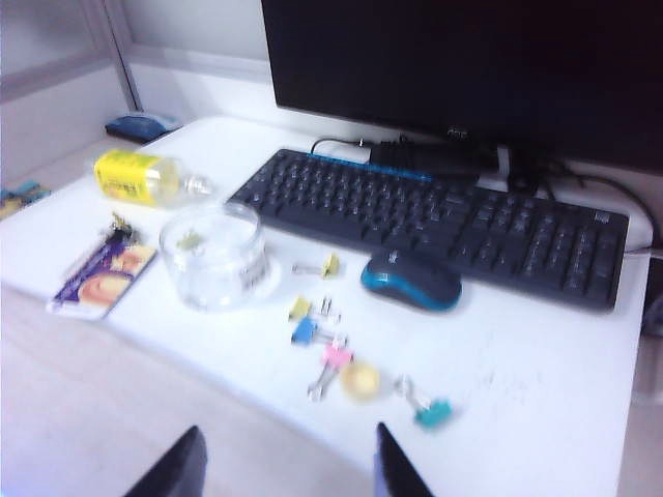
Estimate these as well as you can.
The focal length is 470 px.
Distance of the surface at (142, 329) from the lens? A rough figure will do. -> approx. 45 centimetres
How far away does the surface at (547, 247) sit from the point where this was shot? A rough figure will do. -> approx. 47 centimetres
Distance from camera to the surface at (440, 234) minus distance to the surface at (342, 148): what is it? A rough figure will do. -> approx. -23 centimetres
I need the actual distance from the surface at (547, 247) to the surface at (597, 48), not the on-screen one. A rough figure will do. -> approx. 19 centimetres
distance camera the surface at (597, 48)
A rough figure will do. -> approx. 43 centimetres
